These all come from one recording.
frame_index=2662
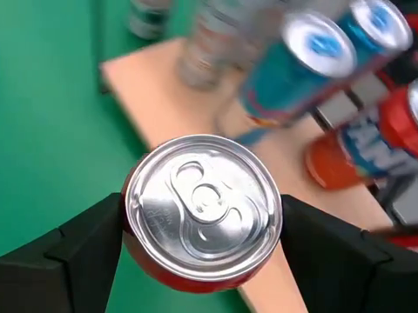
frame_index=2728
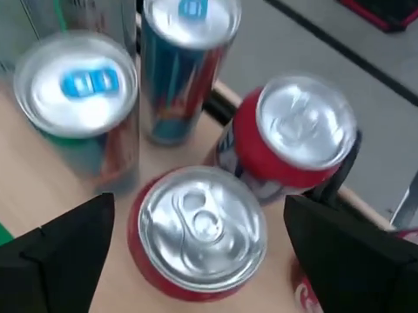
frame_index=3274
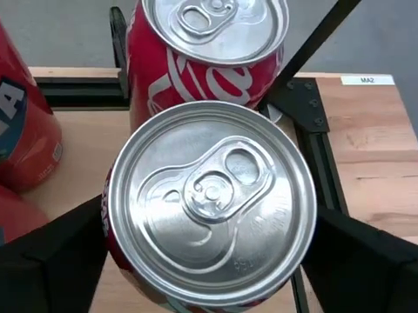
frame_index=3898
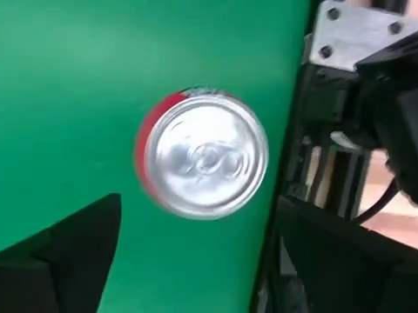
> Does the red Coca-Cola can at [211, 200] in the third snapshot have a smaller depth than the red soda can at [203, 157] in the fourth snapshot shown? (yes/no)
yes
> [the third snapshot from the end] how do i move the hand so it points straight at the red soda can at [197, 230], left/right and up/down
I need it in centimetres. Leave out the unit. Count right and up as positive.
-0.2, -0.7
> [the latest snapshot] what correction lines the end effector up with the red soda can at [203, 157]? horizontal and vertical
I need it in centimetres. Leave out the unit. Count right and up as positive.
0.1, 1.4
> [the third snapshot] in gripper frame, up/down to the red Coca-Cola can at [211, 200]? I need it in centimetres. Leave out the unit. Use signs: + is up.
2.1
